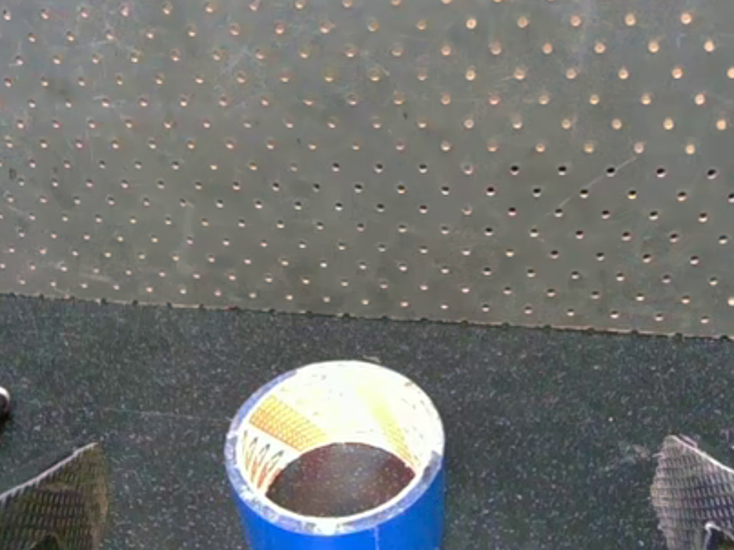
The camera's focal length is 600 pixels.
**Which sideways direction, as seen in the image, moves the gripper toward the pegboard at (609, 130)?
Options: right | left**
right

**Which horizontal direction in the frame leads the pegboard at (609, 130) to the tape roll?
Options: left | right**
left

**Will the fingertips stop short of the tape roll if the gripper is pushed forward 30 cm?
Options: No | Yes**
No

**quick one: in the image, would the pegboard at (609, 130) go down or up to get to the tape roll?
Options: up | down**
down

